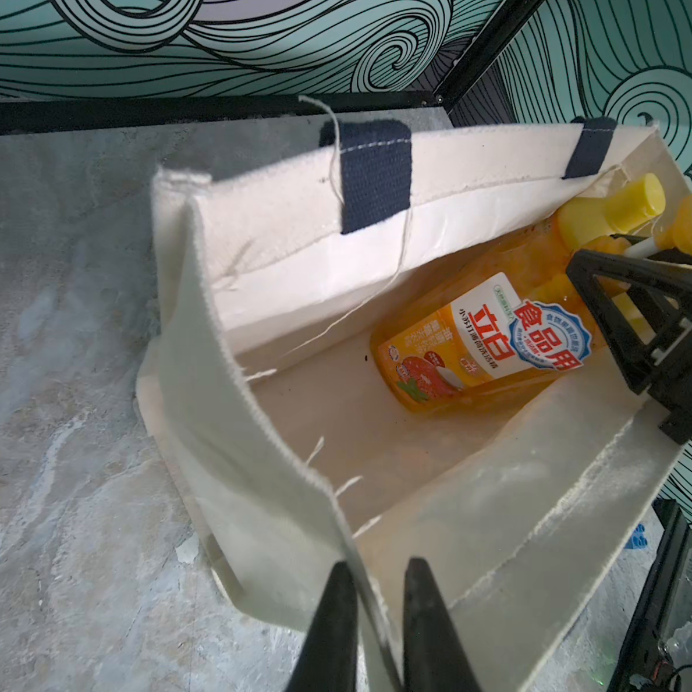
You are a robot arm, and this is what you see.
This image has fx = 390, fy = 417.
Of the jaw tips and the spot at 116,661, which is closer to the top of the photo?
The jaw tips.
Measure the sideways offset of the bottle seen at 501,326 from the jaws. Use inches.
Right 3.4 inches.
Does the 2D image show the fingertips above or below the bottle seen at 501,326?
Below.
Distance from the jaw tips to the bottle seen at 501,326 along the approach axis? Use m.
0.182 meters.
